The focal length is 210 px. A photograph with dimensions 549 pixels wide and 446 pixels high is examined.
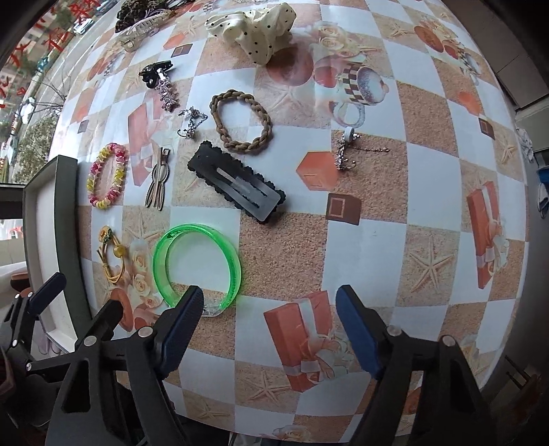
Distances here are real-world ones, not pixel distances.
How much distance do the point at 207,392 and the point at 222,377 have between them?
37mm

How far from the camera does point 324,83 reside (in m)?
0.140

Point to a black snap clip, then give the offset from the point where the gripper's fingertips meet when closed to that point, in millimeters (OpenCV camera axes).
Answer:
[237, 185], offset (-25, -72, 22)

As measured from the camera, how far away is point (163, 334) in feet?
0.226

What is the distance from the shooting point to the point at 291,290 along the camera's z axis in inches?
6.09

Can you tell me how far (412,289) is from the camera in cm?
13.9

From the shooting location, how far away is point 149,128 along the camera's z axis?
16.8 cm

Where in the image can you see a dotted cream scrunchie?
(261, 24)

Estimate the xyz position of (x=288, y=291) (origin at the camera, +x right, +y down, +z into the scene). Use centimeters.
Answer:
(1.4, 4.3, 15.5)

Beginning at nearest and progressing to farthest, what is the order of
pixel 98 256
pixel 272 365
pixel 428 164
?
pixel 428 164 < pixel 272 365 < pixel 98 256

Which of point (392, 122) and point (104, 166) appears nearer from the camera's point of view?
point (392, 122)

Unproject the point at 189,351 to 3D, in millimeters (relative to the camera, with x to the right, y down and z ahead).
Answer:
(-77, 114, 173)

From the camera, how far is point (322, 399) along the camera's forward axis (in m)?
0.154

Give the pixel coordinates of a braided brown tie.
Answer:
(265, 119)

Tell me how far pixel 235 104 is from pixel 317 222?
4.71 inches

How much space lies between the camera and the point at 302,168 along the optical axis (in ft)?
0.487

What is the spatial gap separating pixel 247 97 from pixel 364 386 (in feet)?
0.917

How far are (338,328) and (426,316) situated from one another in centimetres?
8.4

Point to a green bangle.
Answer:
(233,264)

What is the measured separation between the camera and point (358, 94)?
136mm
